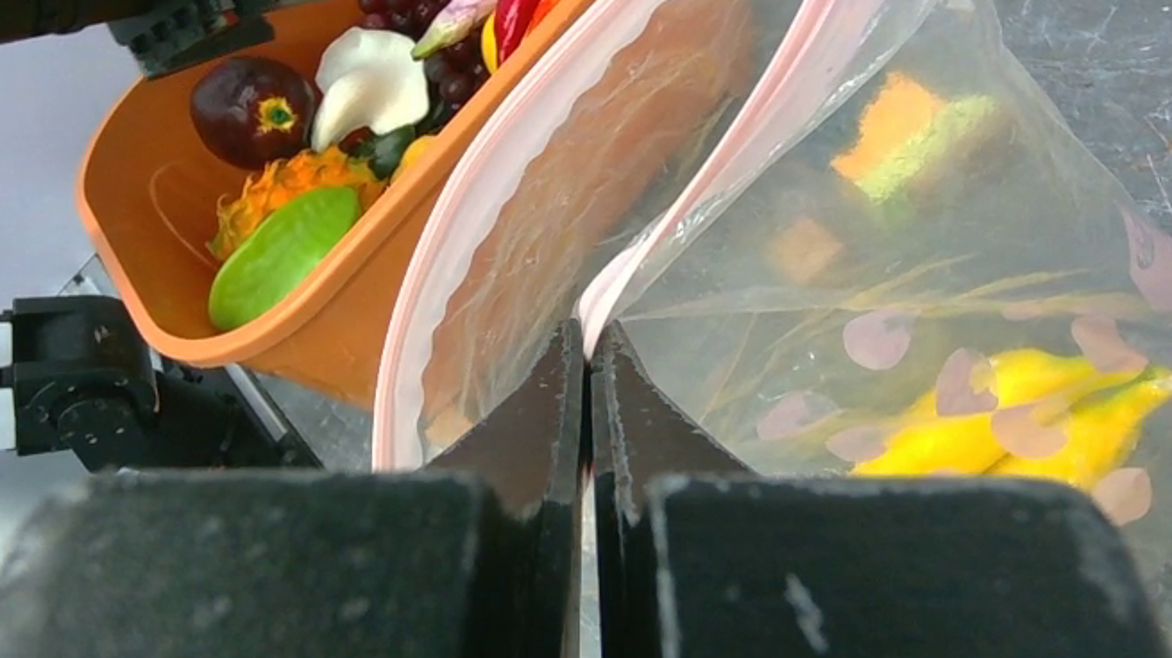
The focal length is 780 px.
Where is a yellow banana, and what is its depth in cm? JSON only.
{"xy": [1104, 424], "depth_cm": 29.3}
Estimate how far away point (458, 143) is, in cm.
33.0
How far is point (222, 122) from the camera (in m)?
0.464
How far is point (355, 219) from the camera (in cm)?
40.8
